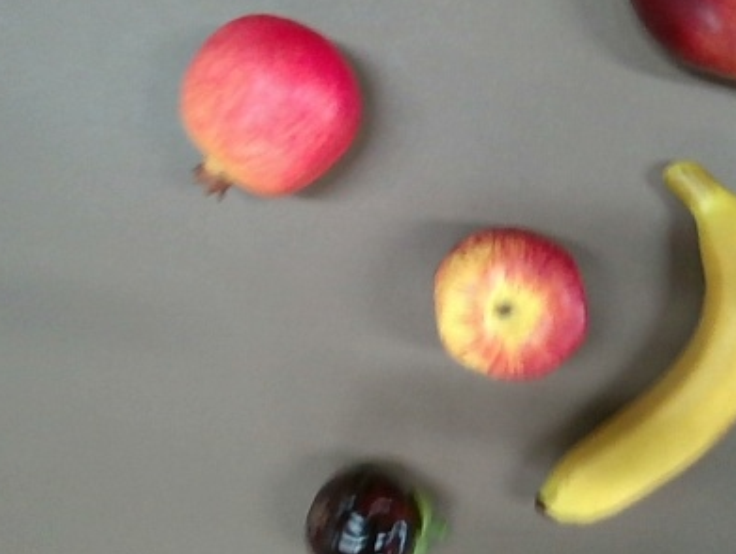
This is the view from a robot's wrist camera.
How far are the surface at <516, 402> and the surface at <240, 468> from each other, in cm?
16.0cm
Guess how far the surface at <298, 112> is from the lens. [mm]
312mm
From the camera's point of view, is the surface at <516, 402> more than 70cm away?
No
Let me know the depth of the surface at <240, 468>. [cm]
41.3cm
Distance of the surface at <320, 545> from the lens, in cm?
36.2cm
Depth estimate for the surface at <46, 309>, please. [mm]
413mm
